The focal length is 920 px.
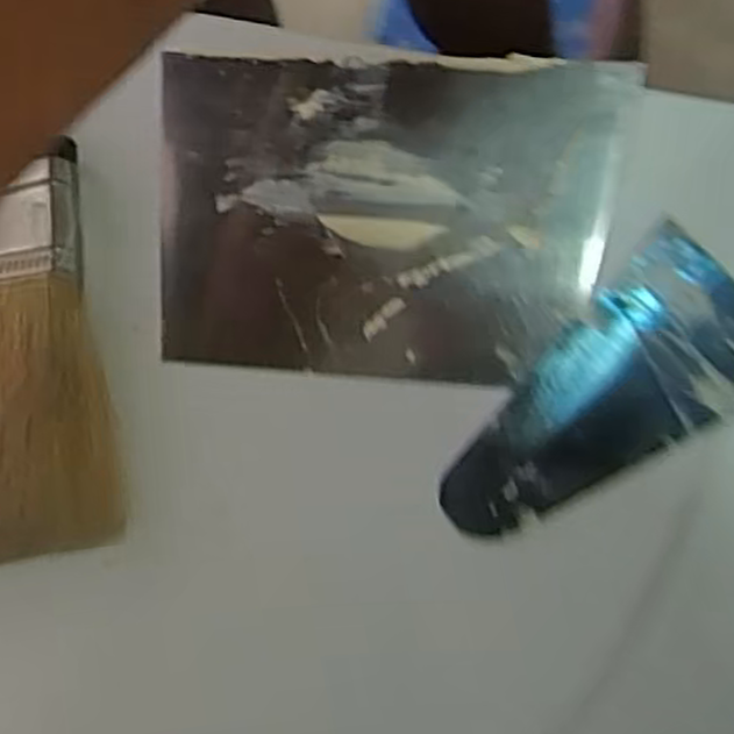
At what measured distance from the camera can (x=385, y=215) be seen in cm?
26.1

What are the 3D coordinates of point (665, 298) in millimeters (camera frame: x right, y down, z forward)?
(81, -19, 249)

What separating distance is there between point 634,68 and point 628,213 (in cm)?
4.6

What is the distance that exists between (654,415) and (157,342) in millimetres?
138

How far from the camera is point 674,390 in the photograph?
24.2cm

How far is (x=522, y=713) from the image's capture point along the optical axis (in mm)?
225

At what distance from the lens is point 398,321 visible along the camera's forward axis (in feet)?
0.832

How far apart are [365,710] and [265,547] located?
1.89 inches

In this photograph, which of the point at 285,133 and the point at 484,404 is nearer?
the point at 484,404

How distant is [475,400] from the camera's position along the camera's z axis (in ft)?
0.803

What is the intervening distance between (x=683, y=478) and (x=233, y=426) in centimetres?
11.9

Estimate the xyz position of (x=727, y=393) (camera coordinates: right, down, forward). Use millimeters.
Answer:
(94, 7, 240)

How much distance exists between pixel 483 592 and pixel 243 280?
0.108 metres

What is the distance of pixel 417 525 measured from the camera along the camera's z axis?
24.2 cm

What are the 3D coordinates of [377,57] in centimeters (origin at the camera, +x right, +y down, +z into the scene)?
(0.3, -9.4, 27.3)

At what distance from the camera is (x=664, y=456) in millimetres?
236

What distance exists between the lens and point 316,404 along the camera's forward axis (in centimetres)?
25.3

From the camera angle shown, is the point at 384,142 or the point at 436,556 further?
the point at 384,142

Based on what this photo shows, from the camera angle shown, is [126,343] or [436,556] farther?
[126,343]

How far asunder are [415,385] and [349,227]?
5.0 centimetres

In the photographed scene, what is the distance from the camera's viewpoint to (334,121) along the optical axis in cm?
27.0
